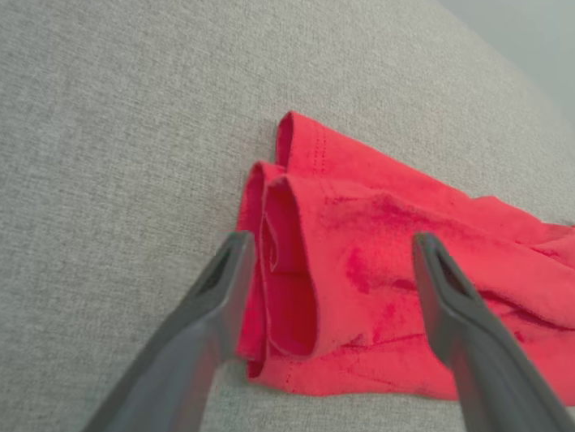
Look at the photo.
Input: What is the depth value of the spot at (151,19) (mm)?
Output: 180mm
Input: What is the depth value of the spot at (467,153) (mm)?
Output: 267mm
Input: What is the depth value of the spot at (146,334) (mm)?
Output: 140mm
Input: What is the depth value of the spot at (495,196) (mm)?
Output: 266mm
